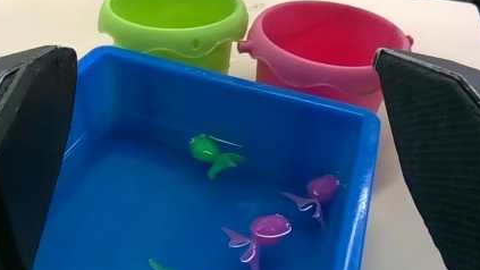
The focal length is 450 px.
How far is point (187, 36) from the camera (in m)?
0.314
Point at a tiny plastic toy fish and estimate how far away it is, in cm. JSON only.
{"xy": [322, 187], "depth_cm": 27.3}
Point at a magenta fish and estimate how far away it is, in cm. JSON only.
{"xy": [269, 229], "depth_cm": 26.1}
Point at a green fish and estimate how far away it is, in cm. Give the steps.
Pixel: (204, 148)
Edge pixels: (203, 135), (227, 168)
Size in the image = √((227 − 203)² + (168 − 135)²) = 41 px
Real size ≈ 2.8 cm
Depth = focal length × real size ÷ size in the image = 450 × 2.8 ÷ 41 = 30.7 cm
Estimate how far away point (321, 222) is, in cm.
26.9
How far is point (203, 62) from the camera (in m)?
0.322
